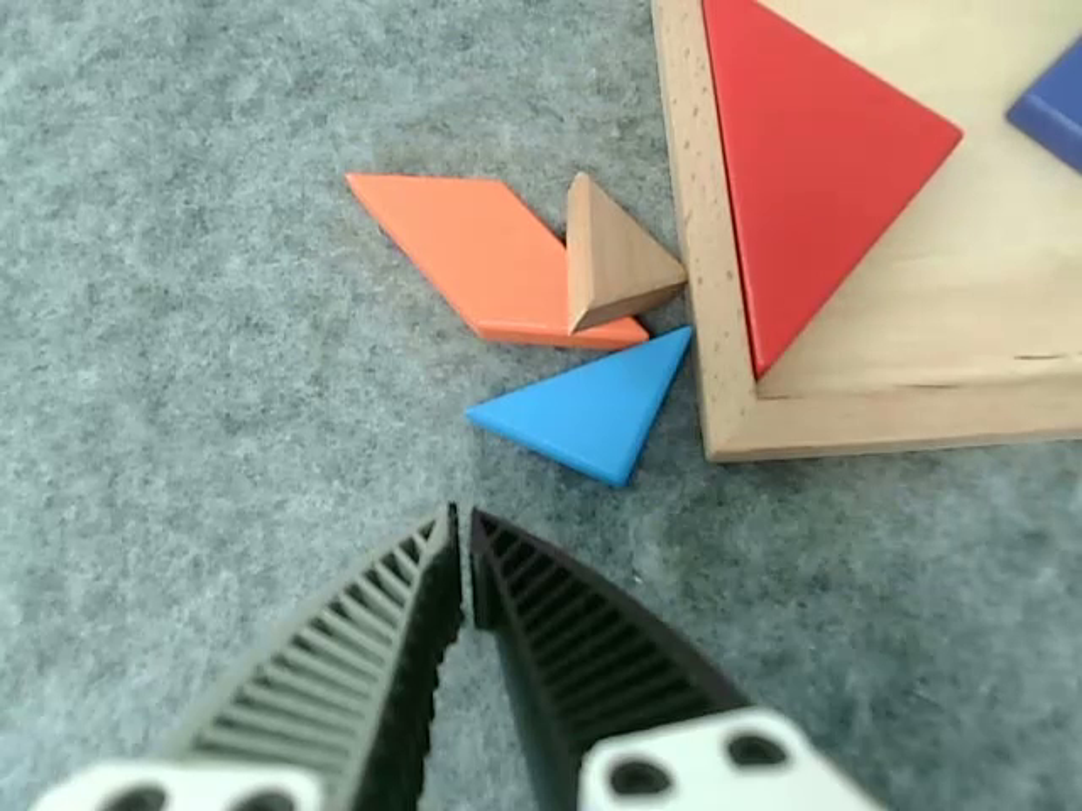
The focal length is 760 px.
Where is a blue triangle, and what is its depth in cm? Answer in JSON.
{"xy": [587, 418], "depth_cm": 14.7}
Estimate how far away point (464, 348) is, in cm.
16.3
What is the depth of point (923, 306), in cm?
15.5
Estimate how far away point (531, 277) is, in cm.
15.7
